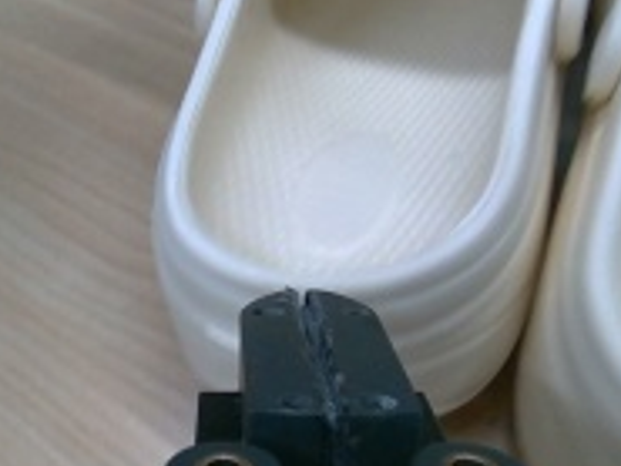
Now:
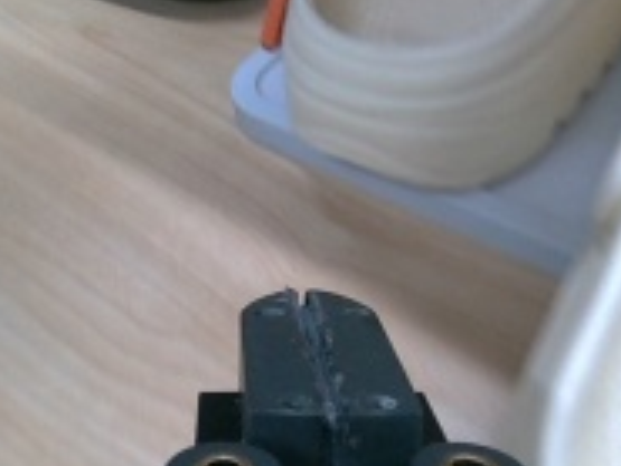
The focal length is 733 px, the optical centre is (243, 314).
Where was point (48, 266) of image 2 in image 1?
[61, 179]
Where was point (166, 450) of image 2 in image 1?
[175, 330]
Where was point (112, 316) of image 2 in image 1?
[122, 219]
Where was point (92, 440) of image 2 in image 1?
[105, 325]
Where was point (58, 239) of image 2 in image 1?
[70, 156]
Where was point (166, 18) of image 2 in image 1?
out of view
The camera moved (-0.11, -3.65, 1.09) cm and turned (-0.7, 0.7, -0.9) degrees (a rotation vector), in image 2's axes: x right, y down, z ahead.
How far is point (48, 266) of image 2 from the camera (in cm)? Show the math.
Match in image 1: (61, 179)
Lens distortion: small
With the camera's turn undone = (61, 179) rotated by (0.7, -0.7, 0.9) degrees = (53, 166)
Parallax in y = 166 − 266 = -100 px
Pixels from centre = 166 − 314 = -148 px
Depth = (focal length × move down − pixels from centre × move ahead) ÷ parallax = (733 × (-3.65) − (-148) × 1.09) ÷ (-100) = (-2675.45 − (-161.32)) ÷ (-100) = -2514.13 ÷ (-100) = 25.1 cm
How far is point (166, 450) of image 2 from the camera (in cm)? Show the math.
Match in image 1: (175, 330)
Lens distortion: small
With the camera's turn undone = (175, 330) rotated by (0.7, -0.7, 0.9) degrees = (166, 320)
Parallax in y = 320 − 450 = -130 px
Pixels from centre = 320 − 314 = 6 px
Depth = (focal length × move down − pixels from centre × move ahead) ÷ parallax = (733 × (-3.65) − 6 × 1.09) ÷ (-130) = (-2675.45 − 6.54) ÷ (-130) = -2681.99 ÷ (-130) = 20.6 cm
